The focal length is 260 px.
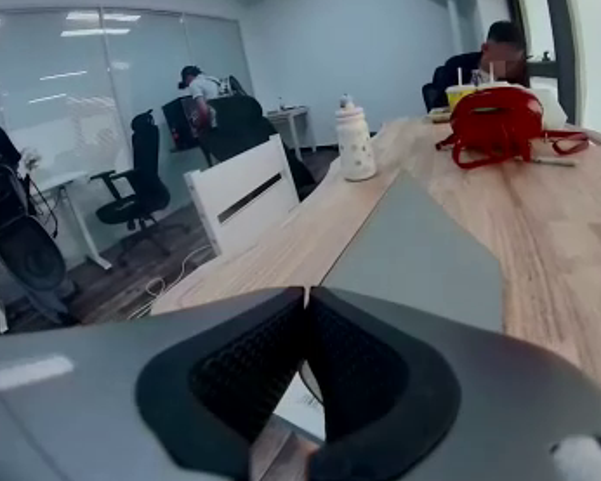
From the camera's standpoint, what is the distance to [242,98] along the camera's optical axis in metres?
1.132

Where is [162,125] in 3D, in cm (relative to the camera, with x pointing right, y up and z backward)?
(-156.7, 118.8, -251.8)

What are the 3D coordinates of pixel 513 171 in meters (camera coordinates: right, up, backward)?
(0.427, 0.111, -0.424)

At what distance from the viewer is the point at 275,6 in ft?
9.265

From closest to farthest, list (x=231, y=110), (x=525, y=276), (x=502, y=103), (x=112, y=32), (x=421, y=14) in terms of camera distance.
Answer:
1. (x=525, y=276)
2. (x=502, y=103)
3. (x=231, y=110)
4. (x=112, y=32)
5. (x=421, y=14)

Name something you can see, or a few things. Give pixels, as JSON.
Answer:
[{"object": "cover", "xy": [435, 249]}]

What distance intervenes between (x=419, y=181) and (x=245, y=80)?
3.960m

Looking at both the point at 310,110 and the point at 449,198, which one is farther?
the point at 310,110

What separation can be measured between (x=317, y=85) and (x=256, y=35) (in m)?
1.377

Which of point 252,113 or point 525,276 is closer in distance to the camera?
point 525,276

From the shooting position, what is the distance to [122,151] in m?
2.268

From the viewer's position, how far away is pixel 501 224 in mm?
316

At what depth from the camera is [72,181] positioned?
5.039 ft

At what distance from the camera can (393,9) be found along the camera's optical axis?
87.56 inches

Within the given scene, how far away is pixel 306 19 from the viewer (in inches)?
109.22

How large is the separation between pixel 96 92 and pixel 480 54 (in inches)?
123.58

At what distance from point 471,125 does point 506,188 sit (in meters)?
0.173

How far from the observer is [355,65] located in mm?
2856
